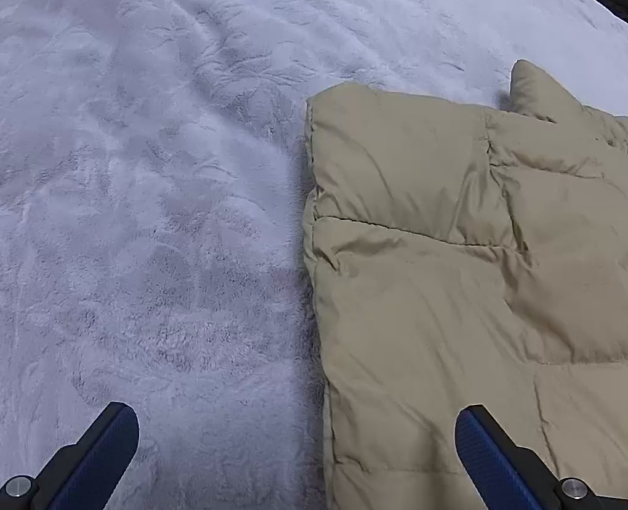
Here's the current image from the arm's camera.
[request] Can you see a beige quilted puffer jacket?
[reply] yes
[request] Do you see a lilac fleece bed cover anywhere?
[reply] yes
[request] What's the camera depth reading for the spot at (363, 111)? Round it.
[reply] 0.20 m
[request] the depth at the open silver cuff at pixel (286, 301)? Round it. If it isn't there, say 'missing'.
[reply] missing
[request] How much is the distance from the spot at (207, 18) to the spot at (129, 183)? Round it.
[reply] 0.16 m
